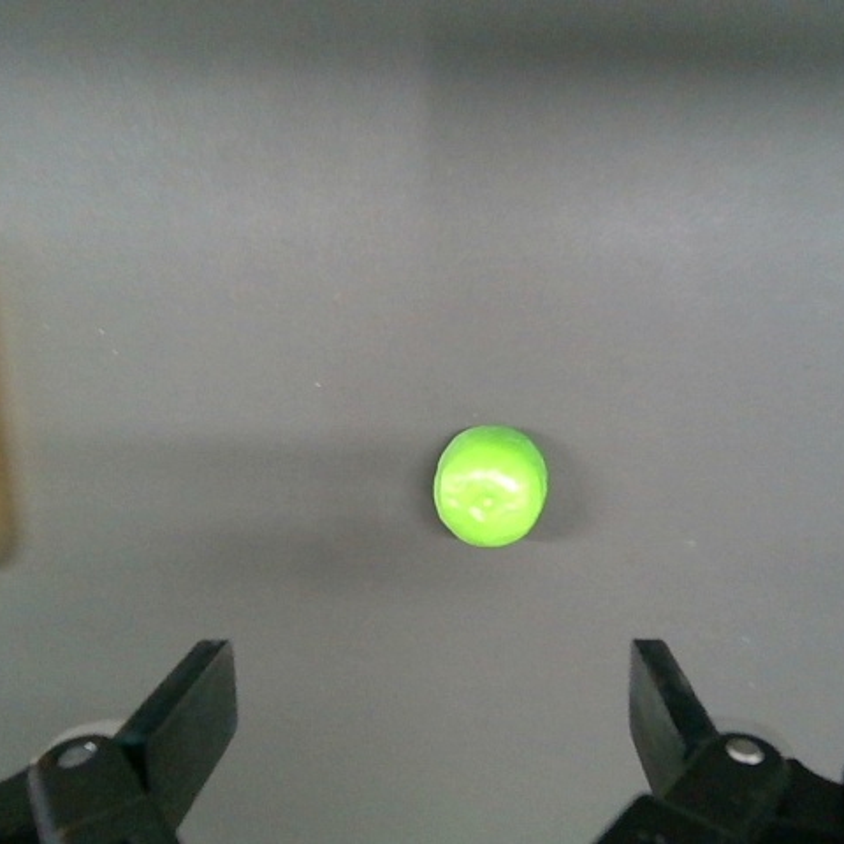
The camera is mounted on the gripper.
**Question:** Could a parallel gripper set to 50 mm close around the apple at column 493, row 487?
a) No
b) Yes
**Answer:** a

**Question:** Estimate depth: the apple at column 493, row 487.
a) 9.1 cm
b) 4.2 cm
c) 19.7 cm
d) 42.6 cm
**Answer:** d

